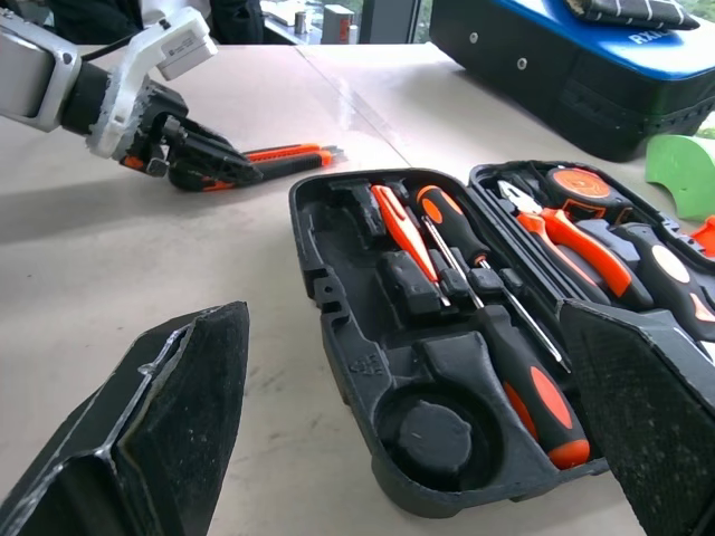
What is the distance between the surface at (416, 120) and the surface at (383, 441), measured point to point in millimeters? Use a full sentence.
The segment joining the surface at (416, 120) and the surface at (383, 441) has a length of 382 millimetres.
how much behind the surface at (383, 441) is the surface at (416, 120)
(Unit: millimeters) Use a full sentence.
The range offset of the surface at (416, 120) beyond the surface at (383, 441) is 291 millimetres.
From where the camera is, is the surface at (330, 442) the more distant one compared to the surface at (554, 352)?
no
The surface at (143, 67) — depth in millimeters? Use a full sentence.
The camera is separated from the surface at (143, 67) by 285 millimetres.
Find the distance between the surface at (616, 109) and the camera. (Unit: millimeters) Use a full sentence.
The depth at the surface at (616, 109) is 440 millimetres.
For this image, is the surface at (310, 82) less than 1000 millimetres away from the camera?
yes
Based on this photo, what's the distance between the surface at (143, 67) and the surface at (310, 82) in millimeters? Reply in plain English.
Straight-line distance, the surface at (143, 67) to the surface at (310, 82): 287 millimetres.
